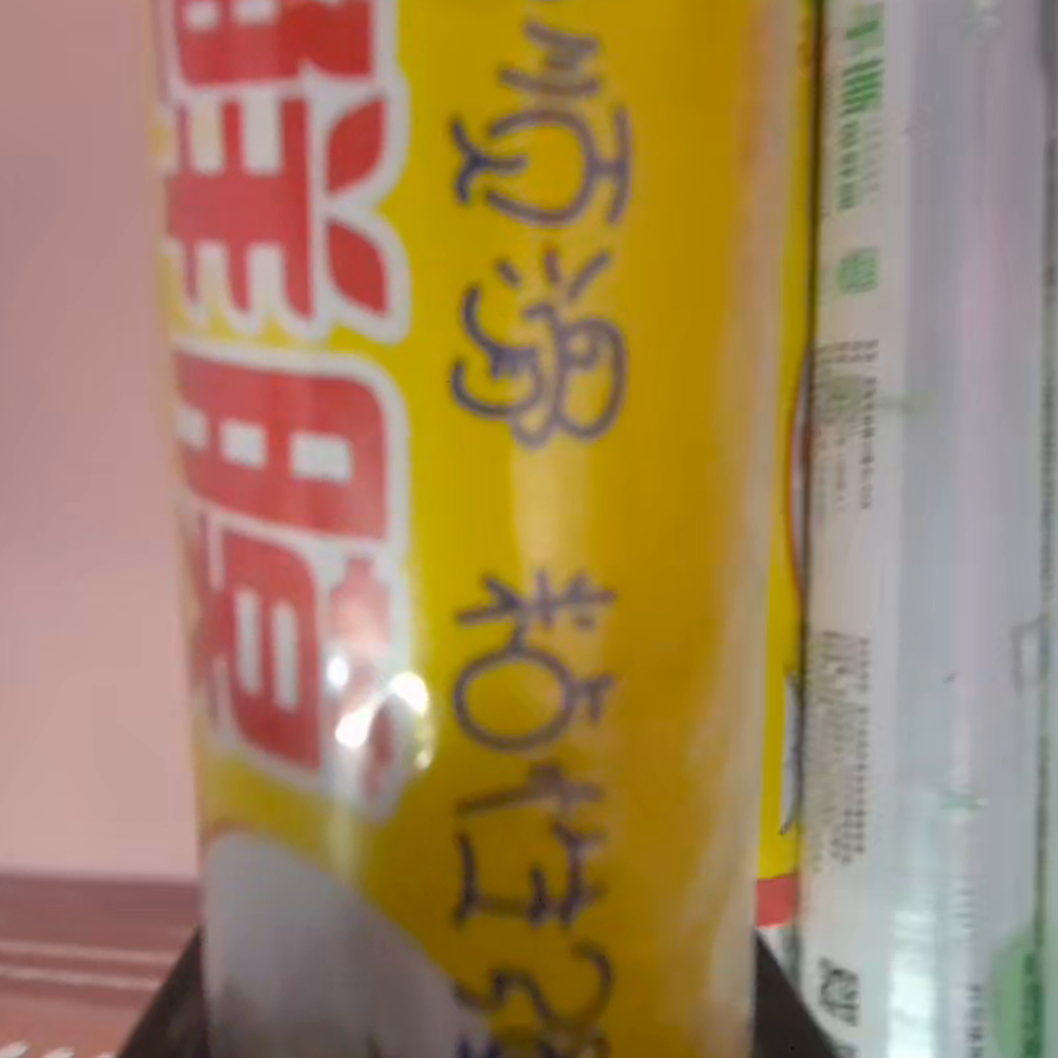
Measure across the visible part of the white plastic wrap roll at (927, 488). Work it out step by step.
Physical size ~ 5.1 cm
Endpoints: (812, 487), (1038, 490)
Apparent size = sqrt((1038 - 812)**2 + (490 - 487)**2) = 226 px
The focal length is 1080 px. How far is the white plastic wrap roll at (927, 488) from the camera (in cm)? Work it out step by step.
Depth = focal length * physical size / apparent size = 1080 * 5.1 / 226 = 24.4 cm
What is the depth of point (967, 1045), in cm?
24.7
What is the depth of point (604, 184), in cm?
6.1
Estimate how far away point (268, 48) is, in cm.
6.1
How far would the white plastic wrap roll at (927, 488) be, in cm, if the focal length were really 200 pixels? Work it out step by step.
Depth = focal length * physical size / apparent size = 200 * 5.1 / 226 = 4.5 cm
